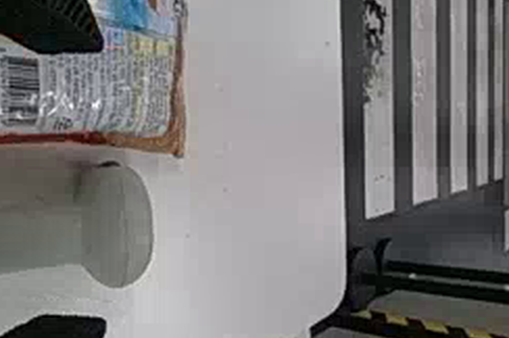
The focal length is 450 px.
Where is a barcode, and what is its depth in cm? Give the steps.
Location: (17, 67)
Endpoints: (18, 57), (18, 126)
Apparent size = 126 − 57 = 69 px
Real size ≈ 3.1 cm
Depth = focal length × real size ÷ apparent size = 450 × 3.1 ÷ 69 = 20.2 cm
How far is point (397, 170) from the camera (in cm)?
276.0
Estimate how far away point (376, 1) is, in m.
2.483
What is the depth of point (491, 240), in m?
5.183
